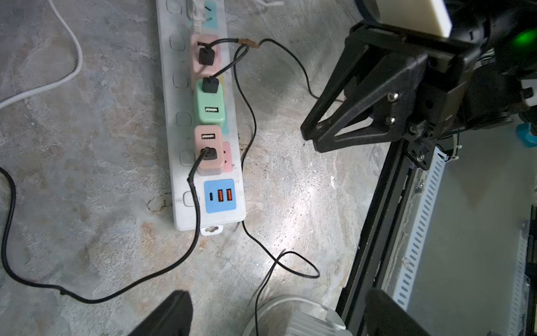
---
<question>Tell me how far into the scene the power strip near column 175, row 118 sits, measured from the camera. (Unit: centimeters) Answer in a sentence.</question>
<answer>It's roughly 23.9 cm from the lens.</answer>
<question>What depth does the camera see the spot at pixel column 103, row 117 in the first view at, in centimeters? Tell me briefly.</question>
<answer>Approximately 24.1 cm.</answer>
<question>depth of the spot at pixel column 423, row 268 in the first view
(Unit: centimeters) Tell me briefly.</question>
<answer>Estimated at 36.7 cm.</answer>
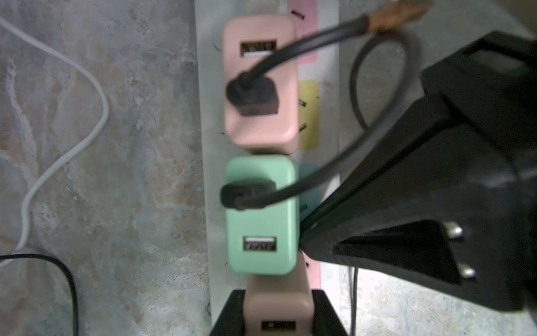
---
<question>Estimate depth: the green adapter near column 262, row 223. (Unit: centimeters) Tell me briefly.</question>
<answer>7.8 cm.</answer>
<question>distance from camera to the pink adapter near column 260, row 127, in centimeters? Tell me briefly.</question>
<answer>Close to 7.6 cm.</answer>
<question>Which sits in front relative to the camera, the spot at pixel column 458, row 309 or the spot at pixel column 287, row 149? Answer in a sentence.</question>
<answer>It's the spot at pixel column 287, row 149.</answer>
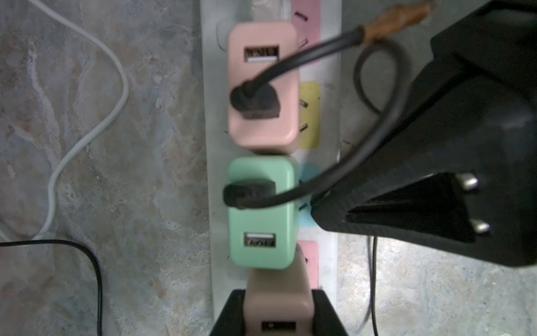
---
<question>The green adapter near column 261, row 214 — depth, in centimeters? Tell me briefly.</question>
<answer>Roughly 7.7 cm from the viewpoint.</answer>
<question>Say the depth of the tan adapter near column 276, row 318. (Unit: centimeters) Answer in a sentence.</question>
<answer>I'd say 6.9 cm.</answer>
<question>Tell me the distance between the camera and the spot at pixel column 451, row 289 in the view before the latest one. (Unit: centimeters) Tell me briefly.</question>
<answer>Looks like 7.6 cm.</answer>
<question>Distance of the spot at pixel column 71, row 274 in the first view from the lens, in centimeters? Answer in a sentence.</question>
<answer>It's 21.2 cm away.</answer>
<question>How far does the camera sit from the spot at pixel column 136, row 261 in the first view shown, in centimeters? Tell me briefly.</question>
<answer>Somewhere near 23.0 cm.</answer>
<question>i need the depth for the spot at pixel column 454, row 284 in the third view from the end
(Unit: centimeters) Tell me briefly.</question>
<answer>Approximately 39.2 cm.</answer>
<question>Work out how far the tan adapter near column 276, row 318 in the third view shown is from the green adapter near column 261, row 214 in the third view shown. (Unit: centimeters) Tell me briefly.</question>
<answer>About 3.3 cm apart.</answer>
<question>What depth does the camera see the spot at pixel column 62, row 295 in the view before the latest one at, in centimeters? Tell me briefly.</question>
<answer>17.0 cm, roughly.</answer>
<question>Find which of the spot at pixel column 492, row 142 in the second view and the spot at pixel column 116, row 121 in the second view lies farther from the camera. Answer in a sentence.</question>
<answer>My answer is the spot at pixel column 116, row 121 in the second view.</answer>
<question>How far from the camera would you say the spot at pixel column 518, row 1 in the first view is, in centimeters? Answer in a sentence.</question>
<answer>I'd estimate 15.2 cm.</answer>
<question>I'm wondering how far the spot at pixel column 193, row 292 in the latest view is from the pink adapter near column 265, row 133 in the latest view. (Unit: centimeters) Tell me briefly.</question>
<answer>Just about 14.8 cm.</answer>
